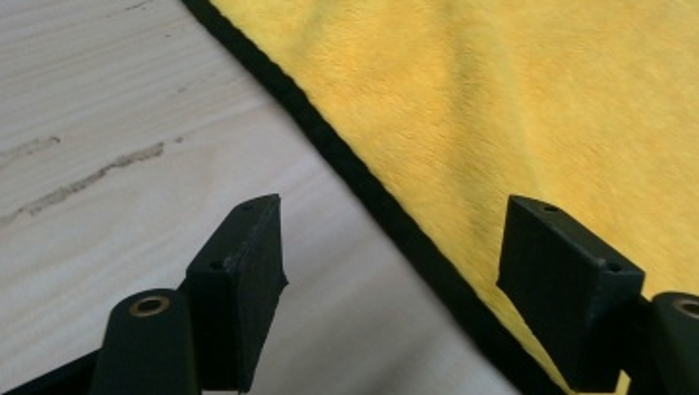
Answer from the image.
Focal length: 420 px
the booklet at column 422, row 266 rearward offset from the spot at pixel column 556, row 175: Not found.
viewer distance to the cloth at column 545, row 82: 18.8 centimeters.
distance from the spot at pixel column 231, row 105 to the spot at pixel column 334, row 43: 5.6 centimeters.
